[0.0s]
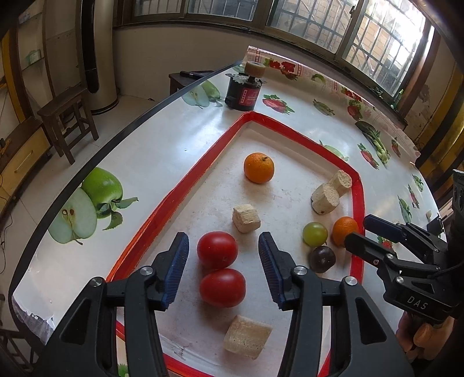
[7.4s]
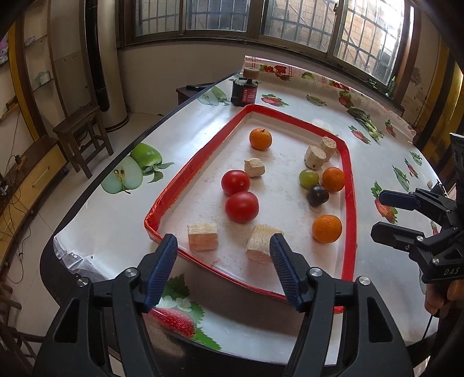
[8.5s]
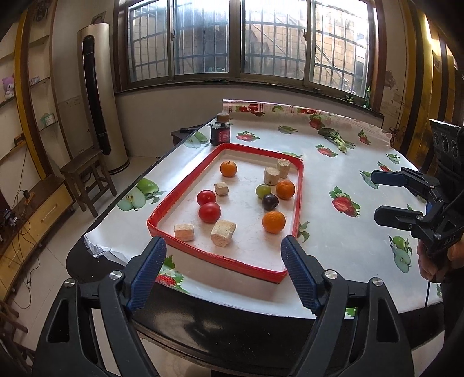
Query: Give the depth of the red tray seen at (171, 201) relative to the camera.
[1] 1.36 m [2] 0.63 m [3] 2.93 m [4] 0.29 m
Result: [4] 0.29 m
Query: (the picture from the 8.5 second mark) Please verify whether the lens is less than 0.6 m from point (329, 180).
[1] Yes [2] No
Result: [1] Yes
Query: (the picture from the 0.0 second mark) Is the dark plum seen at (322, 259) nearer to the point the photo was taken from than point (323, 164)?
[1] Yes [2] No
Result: [1] Yes
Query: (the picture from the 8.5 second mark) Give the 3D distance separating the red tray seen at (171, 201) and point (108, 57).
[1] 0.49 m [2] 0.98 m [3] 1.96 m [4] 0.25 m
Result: [3] 1.96 m
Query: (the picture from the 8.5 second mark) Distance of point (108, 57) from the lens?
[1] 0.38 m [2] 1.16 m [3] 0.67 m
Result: [2] 1.16 m
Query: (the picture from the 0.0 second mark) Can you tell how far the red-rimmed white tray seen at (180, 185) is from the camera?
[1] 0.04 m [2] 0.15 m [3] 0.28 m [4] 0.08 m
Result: [2] 0.15 m
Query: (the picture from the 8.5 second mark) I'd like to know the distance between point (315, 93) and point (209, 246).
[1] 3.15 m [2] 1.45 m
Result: [2] 1.45 m
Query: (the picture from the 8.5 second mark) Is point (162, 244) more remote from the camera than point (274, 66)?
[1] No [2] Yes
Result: [1] No
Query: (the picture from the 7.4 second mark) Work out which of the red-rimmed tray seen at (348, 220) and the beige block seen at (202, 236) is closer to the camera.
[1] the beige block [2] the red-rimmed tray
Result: [1] the beige block
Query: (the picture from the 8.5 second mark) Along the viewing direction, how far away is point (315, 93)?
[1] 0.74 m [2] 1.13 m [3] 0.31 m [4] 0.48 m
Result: [2] 1.13 m
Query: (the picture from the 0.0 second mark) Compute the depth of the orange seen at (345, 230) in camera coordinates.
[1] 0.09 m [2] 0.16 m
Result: [2] 0.16 m
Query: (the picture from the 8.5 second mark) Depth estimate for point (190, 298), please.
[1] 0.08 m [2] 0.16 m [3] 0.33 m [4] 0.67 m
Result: [2] 0.16 m
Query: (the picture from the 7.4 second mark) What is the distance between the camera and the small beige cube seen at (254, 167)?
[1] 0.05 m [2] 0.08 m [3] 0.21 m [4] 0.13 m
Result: [3] 0.21 m
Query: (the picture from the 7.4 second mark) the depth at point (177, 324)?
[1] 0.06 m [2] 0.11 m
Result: [2] 0.11 m
